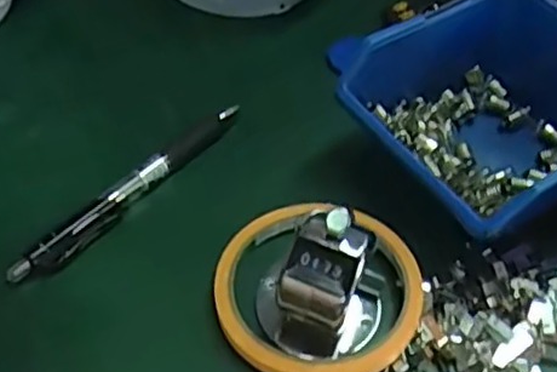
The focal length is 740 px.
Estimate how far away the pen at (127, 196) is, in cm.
35.9
